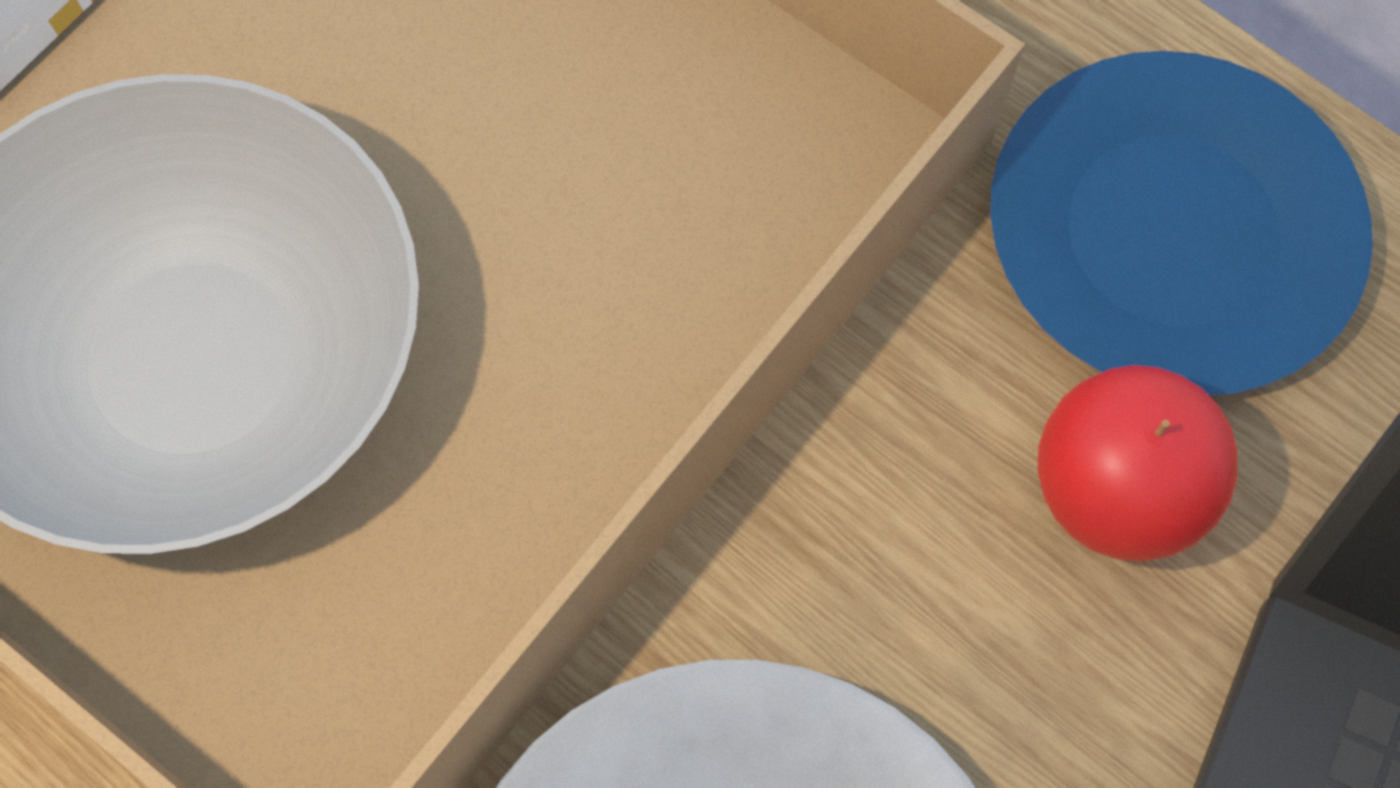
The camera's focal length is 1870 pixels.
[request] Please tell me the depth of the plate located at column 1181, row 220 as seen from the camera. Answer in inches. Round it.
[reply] 30
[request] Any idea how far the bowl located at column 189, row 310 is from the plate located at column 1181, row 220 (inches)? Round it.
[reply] 16
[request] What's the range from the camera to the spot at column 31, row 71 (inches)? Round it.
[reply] 30
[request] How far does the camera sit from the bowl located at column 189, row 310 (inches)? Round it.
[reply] 29
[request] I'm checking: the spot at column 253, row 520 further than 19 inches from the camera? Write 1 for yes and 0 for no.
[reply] 1
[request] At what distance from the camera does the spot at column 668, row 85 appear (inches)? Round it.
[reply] 30
